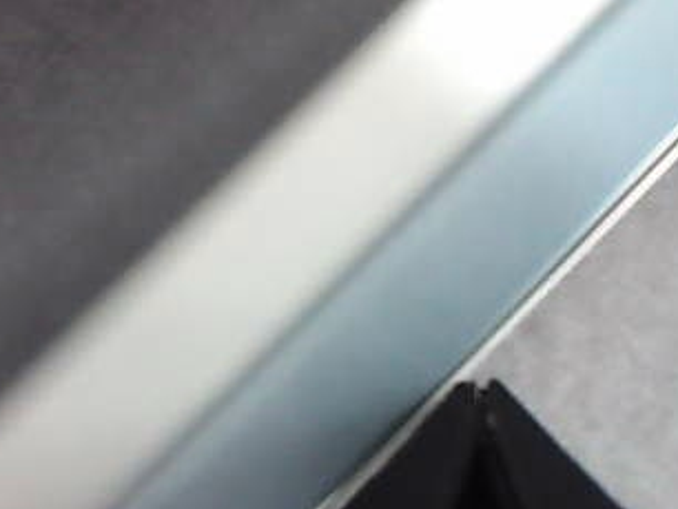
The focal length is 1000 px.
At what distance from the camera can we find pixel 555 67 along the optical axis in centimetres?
13.3

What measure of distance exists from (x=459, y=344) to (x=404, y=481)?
0.035 m

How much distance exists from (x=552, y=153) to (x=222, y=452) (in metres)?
0.058

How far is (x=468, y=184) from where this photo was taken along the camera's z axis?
133 millimetres

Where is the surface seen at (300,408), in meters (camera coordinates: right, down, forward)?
(-0.005, 0.020, 0.132)

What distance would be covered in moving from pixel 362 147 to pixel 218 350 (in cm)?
3.2

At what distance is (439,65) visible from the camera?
13.6cm

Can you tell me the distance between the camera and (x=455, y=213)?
0.133 m

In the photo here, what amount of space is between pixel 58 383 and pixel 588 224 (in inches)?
2.86

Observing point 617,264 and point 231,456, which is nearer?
point 231,456

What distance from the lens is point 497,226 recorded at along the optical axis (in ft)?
0.440

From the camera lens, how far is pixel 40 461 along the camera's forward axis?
13.6cm

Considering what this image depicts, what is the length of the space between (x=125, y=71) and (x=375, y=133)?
0.075 m

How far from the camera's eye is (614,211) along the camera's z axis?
5.71 inches

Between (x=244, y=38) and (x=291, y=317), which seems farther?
(x=244, y=38)

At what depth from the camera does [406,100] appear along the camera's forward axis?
0.445 feet

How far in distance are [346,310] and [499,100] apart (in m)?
0.035

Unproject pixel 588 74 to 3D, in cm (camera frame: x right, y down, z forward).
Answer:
(3.4, -2.5, 13.4)

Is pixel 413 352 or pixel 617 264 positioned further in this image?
pixel 617 264

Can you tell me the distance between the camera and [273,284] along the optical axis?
13.3 centimetres

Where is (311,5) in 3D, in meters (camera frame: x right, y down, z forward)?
(-0.005, -0.048, 0.192)
